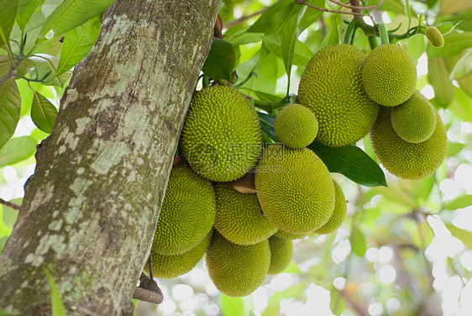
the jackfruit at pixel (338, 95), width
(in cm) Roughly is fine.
17 centimetres or so.
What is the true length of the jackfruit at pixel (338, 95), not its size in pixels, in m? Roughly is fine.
0.26 metres end to end.
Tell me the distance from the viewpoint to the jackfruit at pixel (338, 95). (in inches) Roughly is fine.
Close to 64 inches.
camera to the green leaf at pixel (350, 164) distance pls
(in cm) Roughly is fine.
About 170 centimetres.
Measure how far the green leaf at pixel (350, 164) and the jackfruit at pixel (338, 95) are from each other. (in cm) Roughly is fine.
Straight line: 20 centimetres.
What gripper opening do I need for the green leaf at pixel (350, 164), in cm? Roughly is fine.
Best guess: 8 centimetres.
